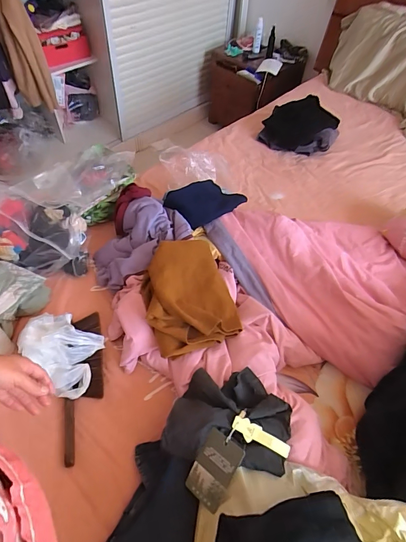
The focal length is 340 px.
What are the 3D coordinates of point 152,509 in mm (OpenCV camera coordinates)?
(-96, 453, 649)

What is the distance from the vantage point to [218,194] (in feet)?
3.720

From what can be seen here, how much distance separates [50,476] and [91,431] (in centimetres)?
11.0

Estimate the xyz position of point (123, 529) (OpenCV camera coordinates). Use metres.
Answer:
(-0.149, 0.482, 0.636)

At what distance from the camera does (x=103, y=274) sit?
99.3 cm

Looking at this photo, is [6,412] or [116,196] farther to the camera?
[116,196]

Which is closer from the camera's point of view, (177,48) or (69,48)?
(69,48)

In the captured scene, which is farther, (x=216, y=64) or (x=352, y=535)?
(x=216, y=64)

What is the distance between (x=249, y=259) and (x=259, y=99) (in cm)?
154.8

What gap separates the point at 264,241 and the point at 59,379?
65.4 cm

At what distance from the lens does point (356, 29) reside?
163.7 cm

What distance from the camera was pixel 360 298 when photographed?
88.8cm

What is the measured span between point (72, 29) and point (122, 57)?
0.259 m

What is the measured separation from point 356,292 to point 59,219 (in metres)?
0.856

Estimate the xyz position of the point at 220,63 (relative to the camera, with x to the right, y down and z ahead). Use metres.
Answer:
(0.107, -1.244, 2.043)

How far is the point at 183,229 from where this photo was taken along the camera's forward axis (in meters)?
0.965

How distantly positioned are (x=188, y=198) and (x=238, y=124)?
2.430ft

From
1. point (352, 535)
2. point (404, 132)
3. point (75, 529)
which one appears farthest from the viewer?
point (404, 132)

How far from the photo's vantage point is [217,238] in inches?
40.90

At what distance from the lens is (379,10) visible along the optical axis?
1.576 m

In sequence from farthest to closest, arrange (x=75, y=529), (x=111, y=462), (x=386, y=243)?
(x=386, y=243), (x=111, y=462), (x=75, y=529)

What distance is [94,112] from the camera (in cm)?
212.9

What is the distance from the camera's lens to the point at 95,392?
32.32 inches
